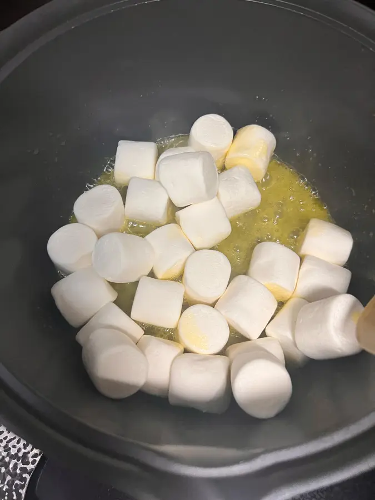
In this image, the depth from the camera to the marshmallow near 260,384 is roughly 0.263 m.
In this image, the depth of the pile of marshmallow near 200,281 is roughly 0.297 m.
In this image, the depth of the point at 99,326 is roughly 0.285 m.
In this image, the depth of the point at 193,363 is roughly 0.274 m.
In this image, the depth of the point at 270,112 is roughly 0.322 m.
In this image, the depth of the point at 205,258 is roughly 0.301 m.
